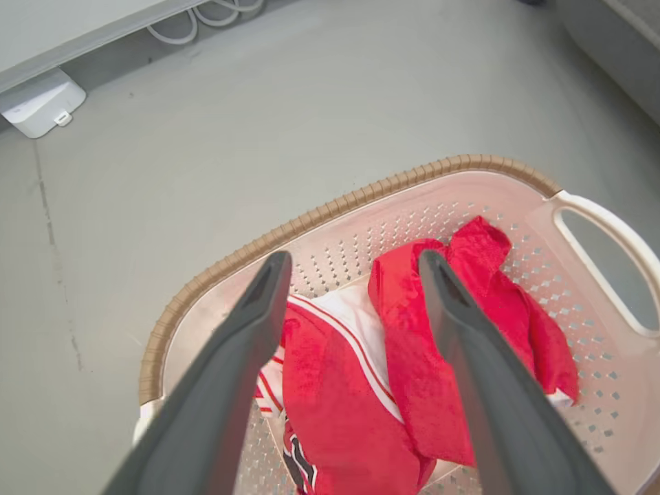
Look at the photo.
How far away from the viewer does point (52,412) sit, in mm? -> 356 millimetres
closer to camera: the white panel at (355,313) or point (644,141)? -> The white panel at (355,313)
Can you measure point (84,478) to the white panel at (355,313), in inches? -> 12 inches
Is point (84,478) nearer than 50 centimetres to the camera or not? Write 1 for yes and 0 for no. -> 1
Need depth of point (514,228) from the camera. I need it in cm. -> 25 centimetres
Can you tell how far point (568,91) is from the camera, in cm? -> 43 centimetres
